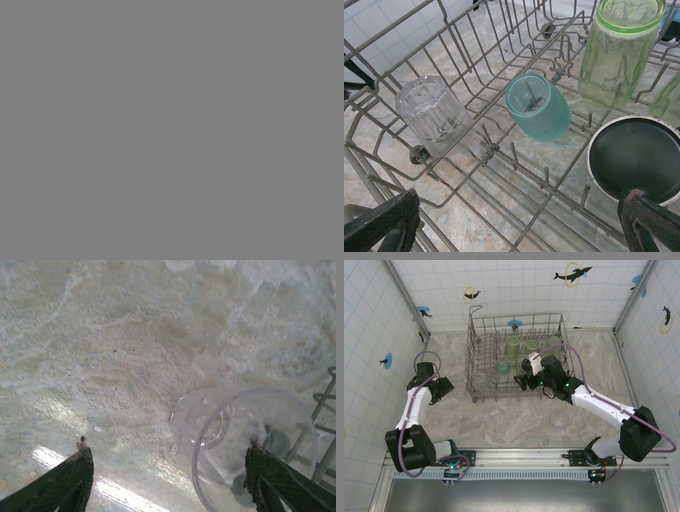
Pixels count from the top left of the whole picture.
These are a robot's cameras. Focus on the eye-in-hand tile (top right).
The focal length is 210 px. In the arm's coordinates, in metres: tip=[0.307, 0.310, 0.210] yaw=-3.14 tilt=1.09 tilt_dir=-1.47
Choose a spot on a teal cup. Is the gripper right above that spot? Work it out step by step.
Teal cup: pixel (538, 107)
Going straight down, the gripper lands at: (548, 246)
Gap right in the image ~ 0.007 m, after correcting for the viewing angle (in raw pixels, the point is left of the landing spot)
Gap up in the image ~ 0.127 m
Image right, in the arm's axes = (cos(yaw), sin(yaw)) = (cos(-3.14), sin(-3.14)) = (-1.000, -0.002)
Image up, in the arm's axes = (-sin(yaw), cos(yaw)) = (0.002, -1.000)
Move = gap right * image right + gap up * image up = 0.007 * (-1.000, -0.002) + 0.127 * (0.002, -1.000) = (-0.007, -0.127) m
Target = tip + move = (0.307, 0.310) + (-0.007, -0.127) = (0.300, 0.183) m
Distance to move = sqrt((-0.007)**2 + (-0.127)**2) = 0.127 m
Lined up (within 0.02 m)? 0.127 >= 0.02, so no
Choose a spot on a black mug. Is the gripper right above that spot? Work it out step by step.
Black mug: pixel (638, 157)
Going straight down, the gripper lands at: (548, 246)
Gap right in the image ~ 0.089 m
Gap up in the image ~ 0.054 m
Image right, in the arm's axes = (cos(yaw), sin(yaw)) = (cos(-3.14), sin(-3.14)) = (-1.000, -0.002)
Image up, in the arm's axes = (-sin(yaw), cos(yaw)) = (0.002, -1.000)
Move = gap right * image right + gap up * image up = 0.089 * (-1.000, -0.002) + 0.054 * (0.002, -1.000) = (-0.089, -0.054) m
Target = tip + move = (0.307, 0.310) + (-0.089, -0.054) = (0.218, 0.256) m
Distance to move = sqrt((-0.089)**2 + (-0.054)**2) = 0.104 m
Lined up (within 0.02 m)? 0.104 >= 0.02, so no
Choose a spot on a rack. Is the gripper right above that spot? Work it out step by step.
Rack: pixel (488, 149)
Going straight down, the gripper lands at: (548, 246)
Gap right in the image ~ -0.076 m
Gap up in the image ~ 0.124 m
Image right, in the arm's axes = (cos(yaw), sin(yaw)) = (cos(-3.14), sin(-3.14)) = (-1.000, -0.002)
Image up, in the arm's axes = (-sin(yaw), cos(yaw)) = (0.002, -1.000)
Move = gap right * image right + gap up * image up = -0.076 * (-1.000, -0.002) + 0.124 * (0.002, -1.000) = (0.076, -0.124) m
Target = tip + move = (0.307, 0.310) + (0.076, -0.124) = (0.383, 0.186) m
Distance to move = sqrt(0.076**2 + (-0.124)**2) = 0.145 m
Lined up (within 0.02 m)? 0.145 >= 0.02, so no
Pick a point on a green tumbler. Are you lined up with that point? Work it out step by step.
Green tumbler: pixel (619, 47)
Going straight down, the gripper lands at: (548, 246)
Gap right in the image ~ 0.099 m
Gap up in the image ~ 0.164 m
Image right, in the arm's axes = (cos(yaw), sin(yaw)) = (cos(-3.14), sin(-3.14)) = (-1.000, -0.002)
Image up, in the arm's axes = (-sin(yaw), cos(yaw)) = (0.002, -1.000)
Move = gap right * image right + gap up * image up = 0.099 * (-1.000, -0.002) + 0.164 * (0.002, -1.000) = (-0.099, -0.164) m
Target = tip + move = (0.307, 0.310) + (-0.099, -0.164) = (0.208, 0.146) m
Distance to move = sqrt((-0.099)**2 + (-0.164)**2) = 0.192 m
Lined up (within 0.02 m)? 0.192 >= 0.02, so no
